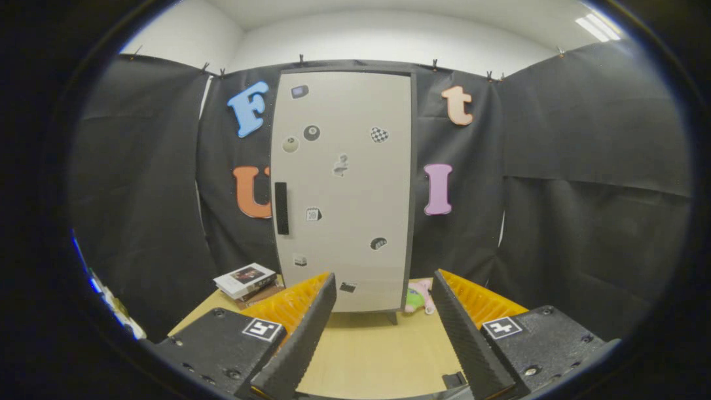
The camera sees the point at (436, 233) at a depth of 105.9 centimeters.
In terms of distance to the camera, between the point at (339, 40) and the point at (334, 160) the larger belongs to the point at (339, 40).
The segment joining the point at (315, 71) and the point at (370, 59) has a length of 81.7 centimeters.
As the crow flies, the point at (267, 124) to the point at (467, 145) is 108.4 centimeters.
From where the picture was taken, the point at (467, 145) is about 96.4 centimeters away.
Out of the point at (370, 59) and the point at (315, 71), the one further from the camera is the point at (370, 59).
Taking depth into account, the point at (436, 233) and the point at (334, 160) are 82.9 centimeters apart.
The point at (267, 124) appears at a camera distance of 101.3 centimeters.
